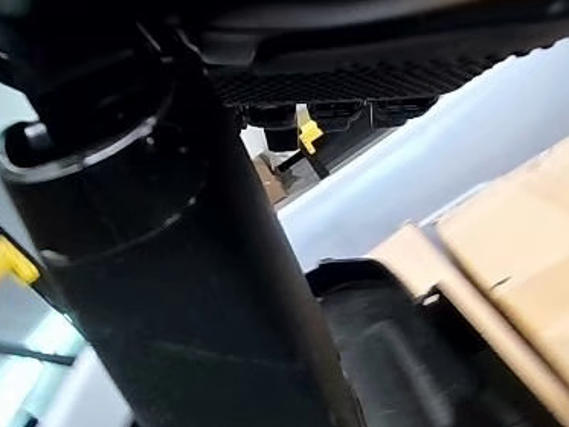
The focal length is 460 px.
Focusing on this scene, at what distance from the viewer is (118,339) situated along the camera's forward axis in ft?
0.250

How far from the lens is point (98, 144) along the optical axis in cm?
6.4

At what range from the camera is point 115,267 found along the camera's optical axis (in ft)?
0.230

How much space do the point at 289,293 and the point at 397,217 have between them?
13.31 inches

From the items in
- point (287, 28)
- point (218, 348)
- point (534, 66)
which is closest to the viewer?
point (287, 28)

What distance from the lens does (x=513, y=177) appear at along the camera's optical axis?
0.386 m

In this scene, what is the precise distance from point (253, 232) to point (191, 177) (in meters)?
0.016

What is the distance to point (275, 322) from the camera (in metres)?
0.081

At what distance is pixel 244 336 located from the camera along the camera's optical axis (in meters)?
0.079

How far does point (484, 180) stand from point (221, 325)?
0.375 m

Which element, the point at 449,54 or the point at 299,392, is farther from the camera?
the point at 299,392

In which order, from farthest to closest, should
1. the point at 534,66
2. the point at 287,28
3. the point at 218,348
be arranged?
the point at 534,66 → the point at 218,348 → the point at 287,28

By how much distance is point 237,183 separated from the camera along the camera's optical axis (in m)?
0.075

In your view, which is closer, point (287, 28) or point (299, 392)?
point (287, 28)

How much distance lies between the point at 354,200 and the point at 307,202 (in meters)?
0.042

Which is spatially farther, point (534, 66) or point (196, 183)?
point (534, 66)

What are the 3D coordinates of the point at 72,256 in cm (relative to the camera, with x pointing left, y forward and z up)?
(3.2, 6.9, -0.7)

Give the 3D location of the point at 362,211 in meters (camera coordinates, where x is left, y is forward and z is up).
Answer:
(-0.070, 0.410, 0.002)

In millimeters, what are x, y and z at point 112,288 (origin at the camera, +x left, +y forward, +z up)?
(27, 72, -12)

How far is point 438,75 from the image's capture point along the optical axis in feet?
0.212

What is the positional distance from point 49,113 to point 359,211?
0.361 meters

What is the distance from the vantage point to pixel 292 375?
85 mm

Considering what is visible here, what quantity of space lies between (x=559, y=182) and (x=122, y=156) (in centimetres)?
37.1
